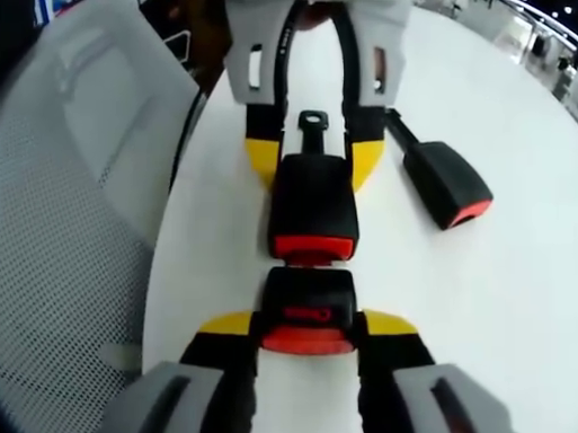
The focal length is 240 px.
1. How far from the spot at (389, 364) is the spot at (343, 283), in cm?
Just about 5.9 centimeters.
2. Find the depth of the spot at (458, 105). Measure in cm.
24.7 centimeters, roughly.
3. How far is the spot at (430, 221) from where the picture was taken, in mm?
Estimated at 160 millimeters.
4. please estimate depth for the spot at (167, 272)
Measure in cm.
14.8 centimeters, roughly.
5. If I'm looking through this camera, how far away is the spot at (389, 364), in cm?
6.2 centimeters, roughly.
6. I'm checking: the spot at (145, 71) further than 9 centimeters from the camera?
Yes.
